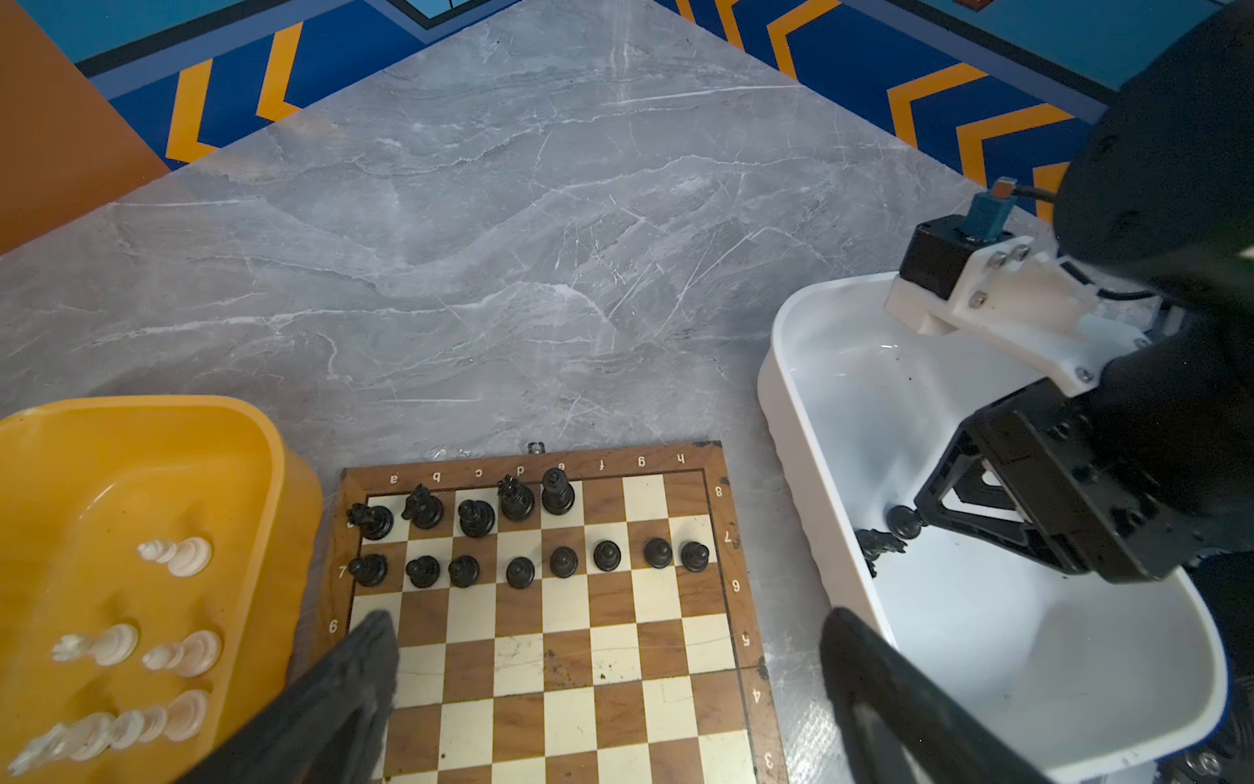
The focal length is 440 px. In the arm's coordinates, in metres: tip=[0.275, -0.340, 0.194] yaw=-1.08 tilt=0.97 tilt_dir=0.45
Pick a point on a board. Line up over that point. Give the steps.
Board: at (563, 678)
Where the gripper would land: (591, 642)
Offset right in the image: about -0.014 m
Offset up in the image: about -0.015 m
Image right, in the arm's axes = (cos(yaw), sin(yaw)) = (cos(-1.08), sin(-1.08)) = (0.471, -0.882)
Image up, in the arm's axes = (-sin(yaw), cos(yaw)) = (0.882, 0.471)
Move = offset right * image right + offset up * image up = -0.014 * (0.471, -0.882) + (-0.015) * (0.882, 0.471) = (-0.020, 0.005) m
New position = tip + move = (0.275, -0.340) + (-0.020, 0.005) = (0.255, -0.335) m
Length of the move = sqrt((-0.020)^2 + 0.005^2) = 0.021 m
Lined up before moving (within 0.02 m)? 0.021 >= 0.02, so no
